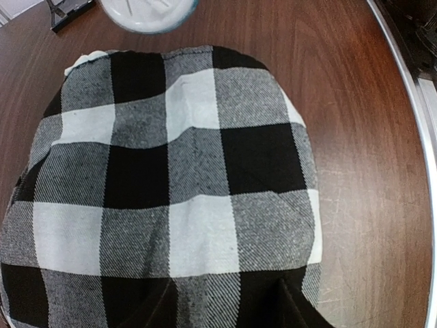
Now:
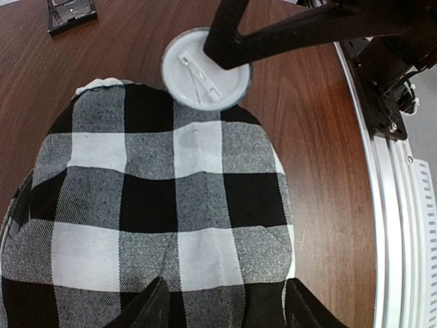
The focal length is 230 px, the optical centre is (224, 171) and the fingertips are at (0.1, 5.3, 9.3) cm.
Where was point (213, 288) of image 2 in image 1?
[199, 275]
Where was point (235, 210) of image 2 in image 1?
[235, 173]
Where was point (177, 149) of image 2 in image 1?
[169, 110]
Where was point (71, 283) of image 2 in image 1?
[54, 266]
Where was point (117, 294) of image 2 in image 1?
[98, 279]
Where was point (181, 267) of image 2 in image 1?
[171, 247]
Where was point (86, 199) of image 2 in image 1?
[65, 175]
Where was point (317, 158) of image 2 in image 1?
[349, 106]
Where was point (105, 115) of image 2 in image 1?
[92, 88]
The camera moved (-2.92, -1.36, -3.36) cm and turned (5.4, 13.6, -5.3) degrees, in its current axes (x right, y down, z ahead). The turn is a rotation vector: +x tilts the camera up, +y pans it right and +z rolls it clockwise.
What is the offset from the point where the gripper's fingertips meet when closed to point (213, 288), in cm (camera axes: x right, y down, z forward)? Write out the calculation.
Match in image 1: (199, 275)
Lens distortion: large, but it mostly cancels out here
Corrected for the turn = (199, 275) rotated by (-5.4, -13.6, 5.3) degrees = (126, 304)
Parallax in x = 126 - 213 = -87 px
Pixels from centre = 126 - 224 = -98 px
Depth = (focal length * move right - pixels from centre * move ahead) / parallax = (230 * (-2.92) - (-98) * (-3.36)) / (-87) = (-671.6 - 329.28) / (-87) = -1000.88 / (-87) = 11.5 cm
Right of the camera: about -0.6 cm
Down from the camera: about 6.4 cm
From the fingertips = (right, down, depth) - fingertips = (-0.6, 6.4, 11.5) - (0.1, 5.3, 9.3) = (-0.7, 1.1, 2.2) cm
Is that point where the fingertips would close? no
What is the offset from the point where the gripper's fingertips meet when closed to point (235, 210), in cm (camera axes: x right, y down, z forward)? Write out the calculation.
Match in image 1: (235, 173)
Lens distortion: small
Corrected for the turn = (235, 173) rotated by (-5.4, -13.6, 5.3) degrees = (179, 194)
Parallax in x = 179 - 235 = -56 px
Pixels from centre = 179 - 224 = -45 px
Depth = (focal length * move right - pixels from centre * move ahead) / parallax = (230 * (-2.92) - (-45) * (-3.36)) / (-56) = (-671.6 - 151.2) / (-56) = -822.8 / (-56) = 14.7 cm
Right of the camera = (x - centre x) * depth / focal length = (235 - 224) * 14.7 / 230 = 0.7 cm
Down from the camera = (y - centre y) * depth / focal length = (210 - 171) * 14.7 / 230 = 2.5 cm
From the fingertips = (right, down, depth) - fingertips = (0.7, 2.5, 14.7) - (0.1, 5.3, 9.3) = (0.6, -2.8, 5.4) cm
Is that point where the fingertips would close? no
